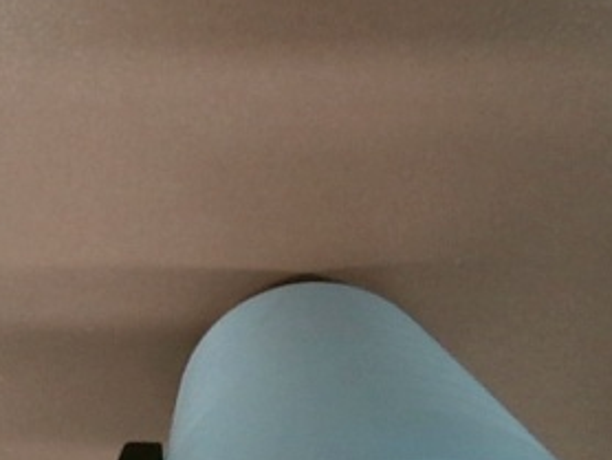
(1) How far away does the surface at (536,212) sit from the point where this was shot, in cm? Roughly is fine. Return JSON.
Solution: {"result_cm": 18}
(2) Please report the distance between the lens and the surface at (432,78). Use cm. Roughly is fine. Return JSON.
Solution: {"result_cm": 17}
(3) quick q: the surface at (201,300) under 9 cm from the cam? Return JSON.
Solution: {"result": false}
